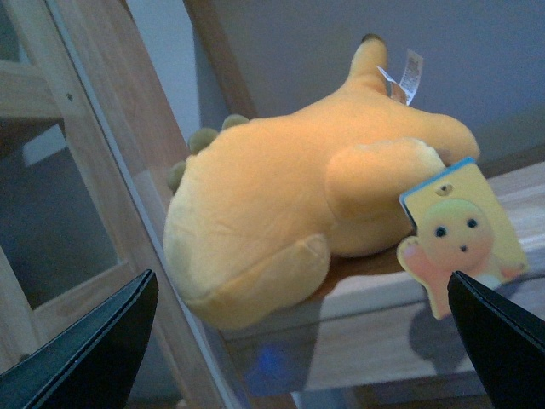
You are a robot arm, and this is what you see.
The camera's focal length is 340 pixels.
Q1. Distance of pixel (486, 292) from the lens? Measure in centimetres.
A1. ~8.8 cm

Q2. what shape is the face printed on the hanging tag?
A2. it's roundish.

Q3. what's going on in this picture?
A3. a big yellow-orange plush toy is lying on a wooden surface with a cartoon-faced tag hanging off it, and dark gripper fingers poke in at the bottom corners.

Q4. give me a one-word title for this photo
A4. plushie

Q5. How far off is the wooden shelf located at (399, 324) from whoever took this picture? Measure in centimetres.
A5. ~20.6 cm

